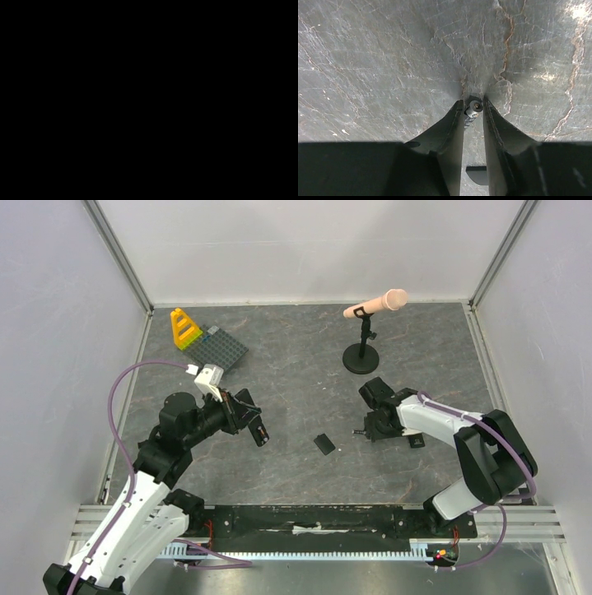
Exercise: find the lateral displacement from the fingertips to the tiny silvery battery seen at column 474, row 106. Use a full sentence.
The TCP must translate sideways to align with the tiny silvery battery seen at column 474, row 106, by 0.1 cm right.

